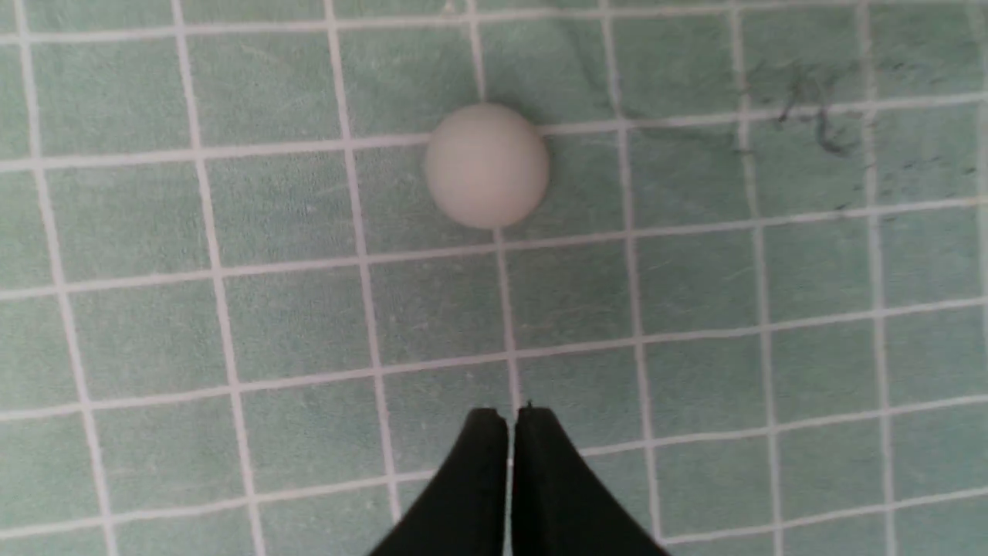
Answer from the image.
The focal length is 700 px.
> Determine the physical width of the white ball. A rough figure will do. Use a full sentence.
The physical width of the white ball comes out to 40 mm.
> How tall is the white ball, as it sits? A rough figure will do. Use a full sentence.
The white ball stands 26 mm high.
